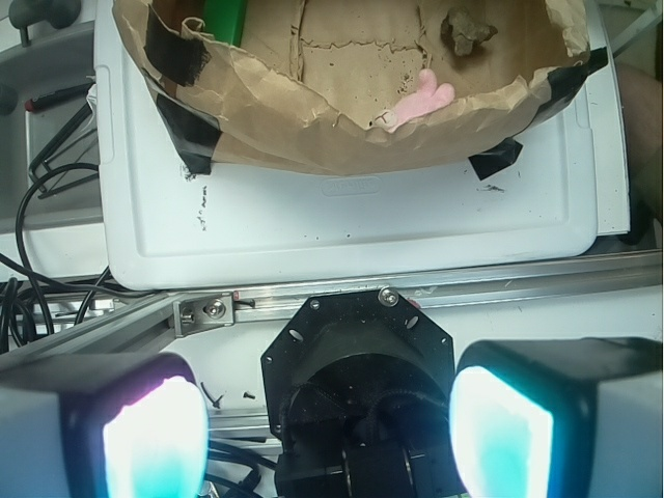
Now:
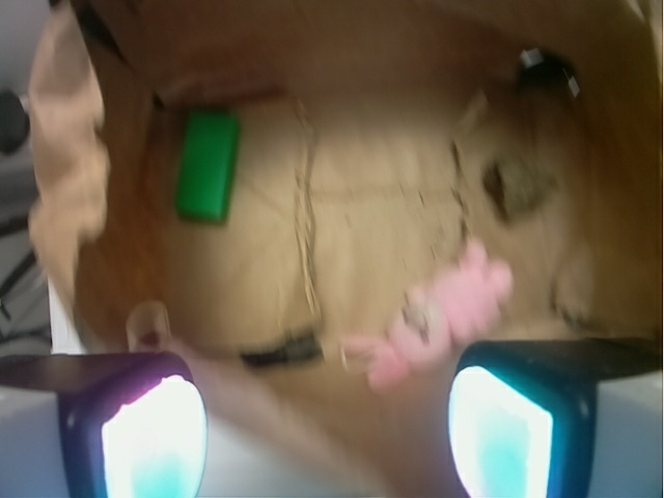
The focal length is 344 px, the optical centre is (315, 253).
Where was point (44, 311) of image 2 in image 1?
[94, 152]
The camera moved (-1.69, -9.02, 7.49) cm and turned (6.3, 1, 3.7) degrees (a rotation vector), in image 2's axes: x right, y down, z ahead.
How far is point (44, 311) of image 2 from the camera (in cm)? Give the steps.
Match in image 1: (94, 152)
Lens distortion: too large to triangulate
Depth by eye ≈ 23.8 cm
